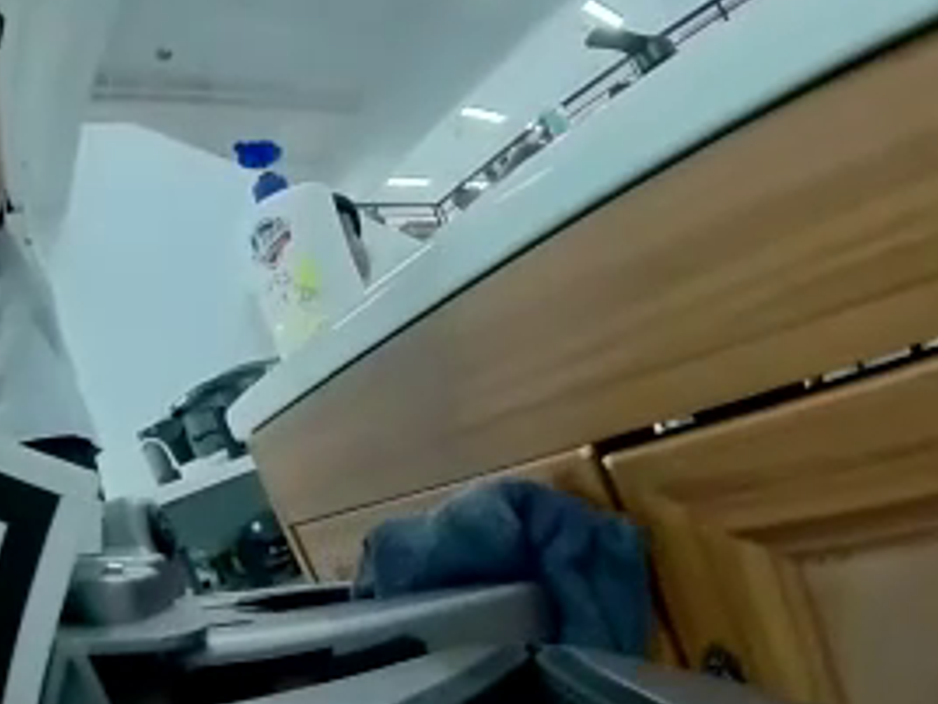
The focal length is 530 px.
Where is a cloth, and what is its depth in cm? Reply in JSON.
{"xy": [502, 544], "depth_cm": 15.6}
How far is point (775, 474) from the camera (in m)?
0.149
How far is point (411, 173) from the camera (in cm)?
620.8
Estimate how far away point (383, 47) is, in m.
4.977
